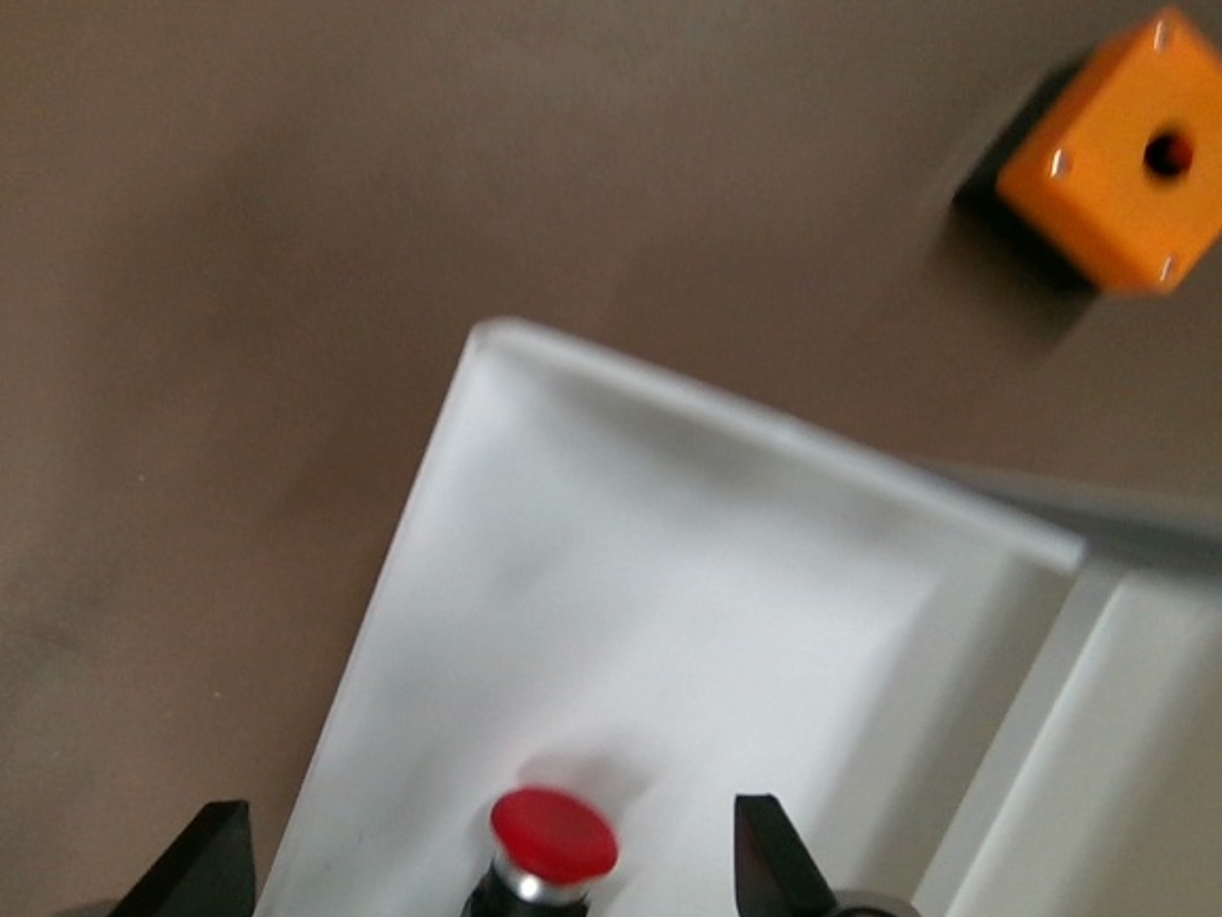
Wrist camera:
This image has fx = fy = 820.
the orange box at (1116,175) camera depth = 32 cm
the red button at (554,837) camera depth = 29 cm
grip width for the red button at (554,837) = 5 cm
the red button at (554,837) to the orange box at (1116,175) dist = 34 cm
